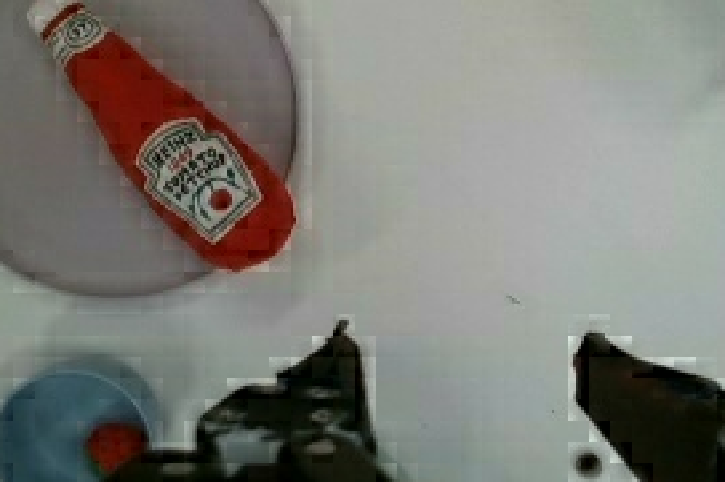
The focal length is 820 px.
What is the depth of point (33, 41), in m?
0.529
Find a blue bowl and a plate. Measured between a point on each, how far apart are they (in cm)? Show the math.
Blue bowl: pixel (51, 435), depth ≈ 53.7 cm
Plate: pixel (1, 190), depth ≈ 53.5 cm
Offset across the image ≈ 16.3 cm
Depth offset = 53.7 - 53.5 = 0.2 cm
Straight-line distance = √(offset across the image² + depth offset²) = √(16.3² + 0.2²) = 16.3 cm
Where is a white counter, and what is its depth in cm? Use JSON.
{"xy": [537, 150], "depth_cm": 55.9}
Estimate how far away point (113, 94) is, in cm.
47.3
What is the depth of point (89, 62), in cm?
48.1
